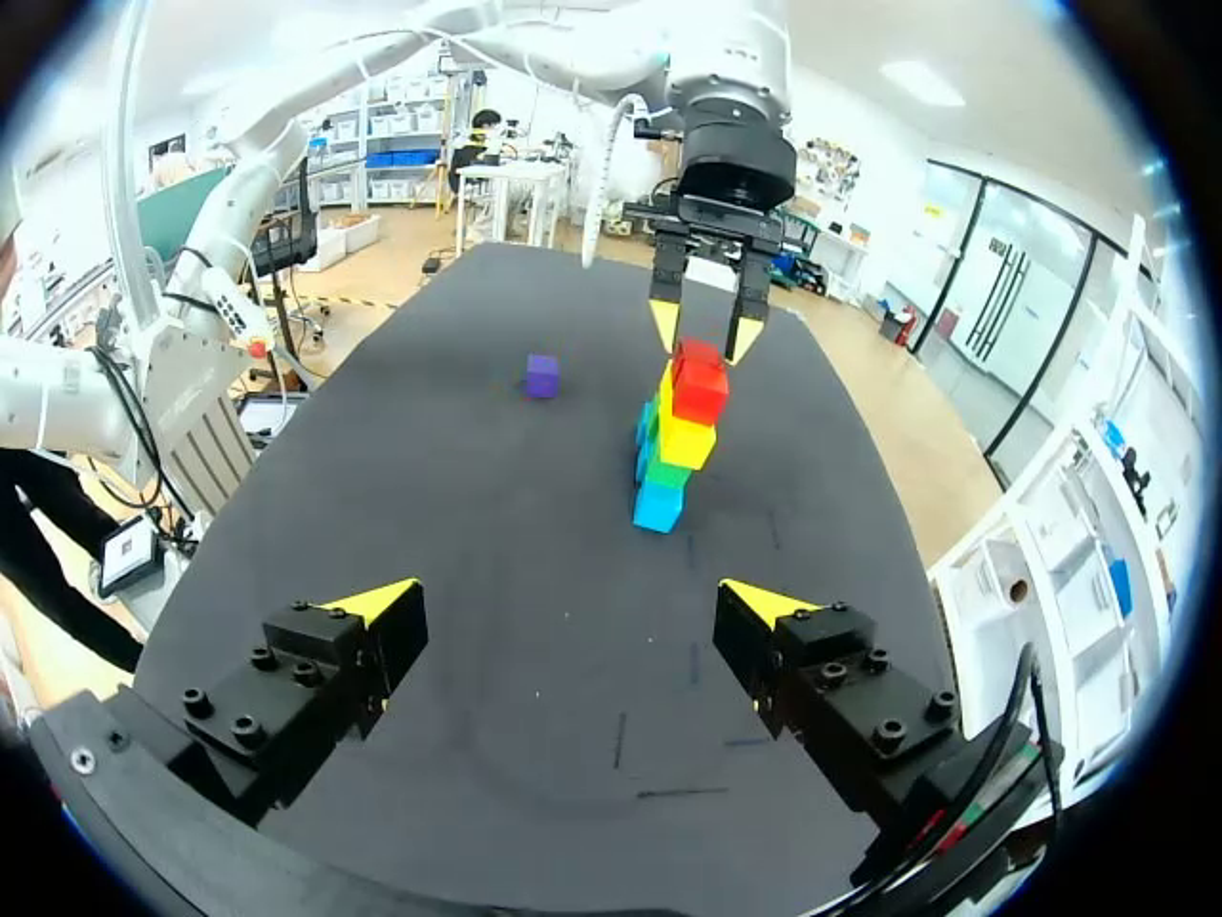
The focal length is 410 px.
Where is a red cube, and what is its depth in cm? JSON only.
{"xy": [701, 386], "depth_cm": 24.8}
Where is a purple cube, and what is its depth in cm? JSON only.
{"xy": [541, 367], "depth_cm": 38.4}
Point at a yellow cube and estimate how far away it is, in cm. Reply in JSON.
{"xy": [684, 444], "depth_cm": 26.4}
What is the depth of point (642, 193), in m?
3.555
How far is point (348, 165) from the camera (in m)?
2.456
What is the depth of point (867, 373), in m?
2.497
